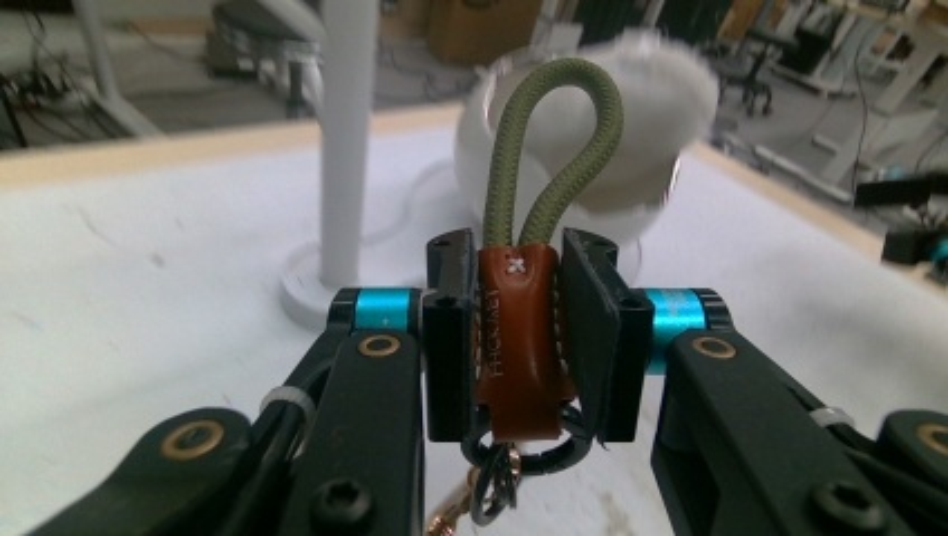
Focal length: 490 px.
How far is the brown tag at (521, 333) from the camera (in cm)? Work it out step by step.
Physical span: about 3.7 cm
Edge pixels: (516, 250), (528, 439)
Span in the image = sqrt((528 - 516)^2 + (439 - 250)^2) = 189 px
Depth = focal length * physical span / span in the image = 490 * 3.7 / 189 = 9.6 cm
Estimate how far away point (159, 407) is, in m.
0.200
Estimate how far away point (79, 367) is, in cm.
20.6
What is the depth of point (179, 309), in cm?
23.9
